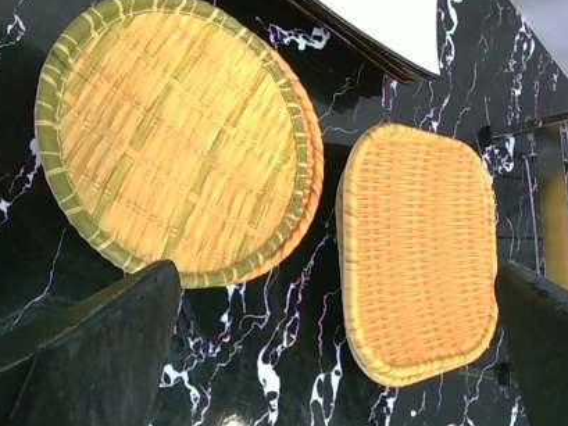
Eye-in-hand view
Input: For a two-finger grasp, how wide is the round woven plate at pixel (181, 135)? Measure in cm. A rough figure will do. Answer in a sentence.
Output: The span of the round woven plate at pixel (181, 135) from edge to edge is 19 centimetres.
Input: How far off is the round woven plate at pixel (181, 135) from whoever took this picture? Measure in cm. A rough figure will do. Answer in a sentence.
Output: The distance from the camera to the round woven plate at pixel (181, 135) is 33 centimetres.
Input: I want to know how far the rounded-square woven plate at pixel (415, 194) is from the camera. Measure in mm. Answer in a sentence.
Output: In camera coordinates, the rounded-square woven plate at pixel (415, 194) has a depth of 470 millimetres.
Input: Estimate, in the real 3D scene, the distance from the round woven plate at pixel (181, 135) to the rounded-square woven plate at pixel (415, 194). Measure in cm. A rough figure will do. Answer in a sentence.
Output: The Euclidean distance from the round woven plate at pixel (181, 135) to the rounded-square woven plate at pixel (415, 194) measures 21 centimetres.
